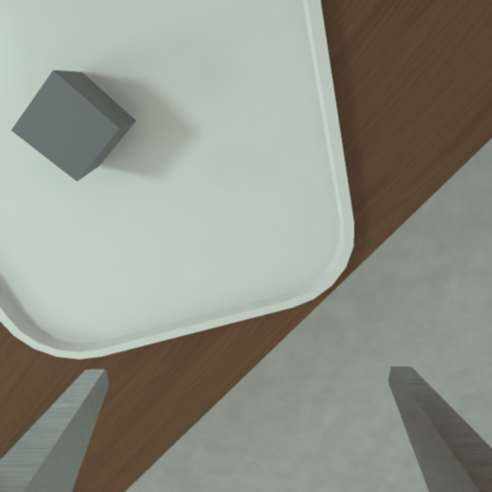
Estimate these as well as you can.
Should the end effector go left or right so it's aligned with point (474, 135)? Right.
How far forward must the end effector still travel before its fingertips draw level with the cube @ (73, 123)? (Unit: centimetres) 8.7 centimetres more.
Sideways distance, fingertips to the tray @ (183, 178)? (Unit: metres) Roughly 0.041 metres left for the tray @ (183, 178).
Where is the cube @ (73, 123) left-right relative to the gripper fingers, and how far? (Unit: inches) Best guess: 3.4 inches left.
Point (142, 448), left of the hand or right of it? Left, as far as I can tell.
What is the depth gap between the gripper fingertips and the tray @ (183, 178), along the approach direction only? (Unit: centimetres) Close to 12.7 centimetres.
